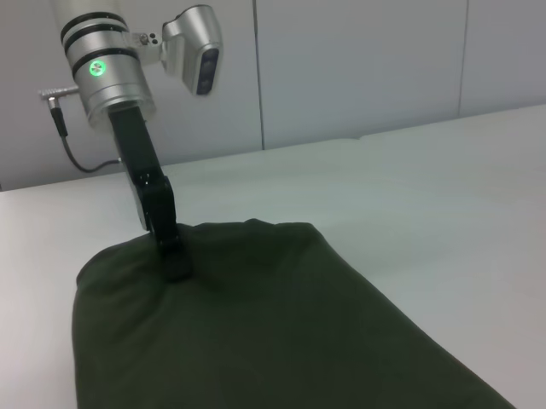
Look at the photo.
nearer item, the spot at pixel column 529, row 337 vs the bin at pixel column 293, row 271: No bin visible.
